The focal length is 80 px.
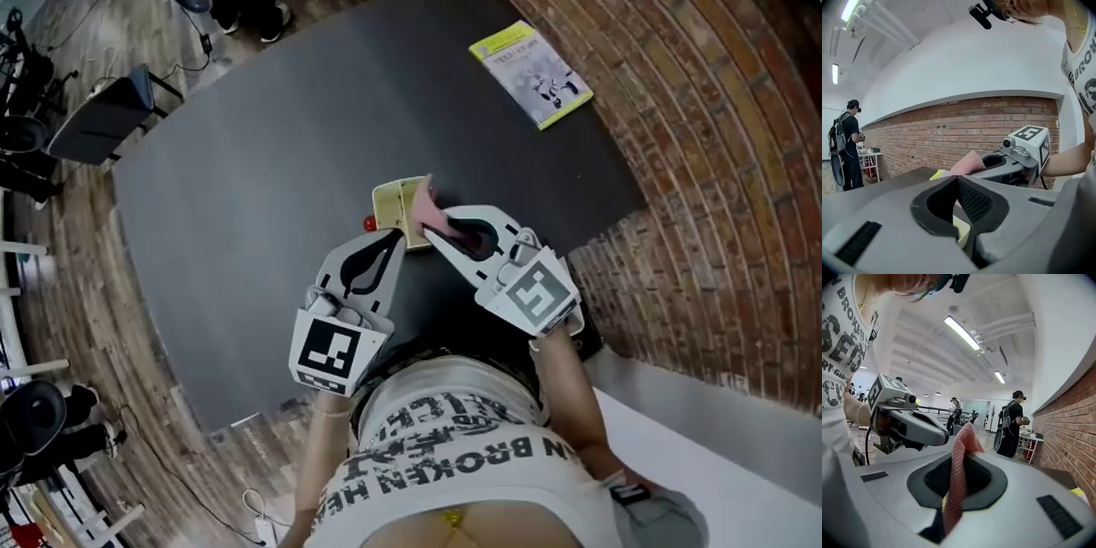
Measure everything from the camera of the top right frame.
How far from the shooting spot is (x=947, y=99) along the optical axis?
677 mm

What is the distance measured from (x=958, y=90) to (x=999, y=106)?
36.3cm

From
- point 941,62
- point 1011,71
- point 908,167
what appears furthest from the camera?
point 908,167

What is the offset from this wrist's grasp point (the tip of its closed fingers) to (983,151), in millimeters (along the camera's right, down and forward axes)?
(203, 69, 552)

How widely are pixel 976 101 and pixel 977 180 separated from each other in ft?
2.32

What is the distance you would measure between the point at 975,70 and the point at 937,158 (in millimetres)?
903

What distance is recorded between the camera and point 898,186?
17.01 inches

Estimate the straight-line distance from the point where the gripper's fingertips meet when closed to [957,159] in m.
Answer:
0.65

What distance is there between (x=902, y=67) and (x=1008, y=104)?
1.77 m

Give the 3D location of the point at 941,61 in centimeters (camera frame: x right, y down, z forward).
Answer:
(-18.0, -82.0, 67.0)

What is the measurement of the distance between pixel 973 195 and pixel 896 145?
1.44 metres

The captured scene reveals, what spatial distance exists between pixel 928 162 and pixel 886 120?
1357mm

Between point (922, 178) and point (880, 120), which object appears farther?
point (880, 120)

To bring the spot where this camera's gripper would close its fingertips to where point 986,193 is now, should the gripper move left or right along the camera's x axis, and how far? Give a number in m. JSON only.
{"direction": "right", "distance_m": 0.021}

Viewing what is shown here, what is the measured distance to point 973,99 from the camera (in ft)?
2.26

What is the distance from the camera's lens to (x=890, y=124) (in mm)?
1179

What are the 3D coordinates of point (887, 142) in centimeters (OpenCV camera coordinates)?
(-137.7, 11.6, 122.6)

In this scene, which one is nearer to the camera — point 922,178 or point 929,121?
point 922,178

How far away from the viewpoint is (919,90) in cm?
75.4

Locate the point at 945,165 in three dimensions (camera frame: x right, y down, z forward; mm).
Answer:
(-129, 287, 774)

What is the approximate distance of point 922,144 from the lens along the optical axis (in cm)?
88.4

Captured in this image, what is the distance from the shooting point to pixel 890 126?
1.17 m

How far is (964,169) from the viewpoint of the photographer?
0.13 m

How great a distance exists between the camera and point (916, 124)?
3.036ft

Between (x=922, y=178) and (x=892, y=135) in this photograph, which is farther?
(x=892, y=135)

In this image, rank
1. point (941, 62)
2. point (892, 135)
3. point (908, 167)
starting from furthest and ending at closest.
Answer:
point (892, 135), point (908, 167), point (941, 62)

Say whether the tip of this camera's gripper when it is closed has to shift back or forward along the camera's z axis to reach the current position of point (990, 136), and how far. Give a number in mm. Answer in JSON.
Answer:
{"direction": "forward", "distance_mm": 534}
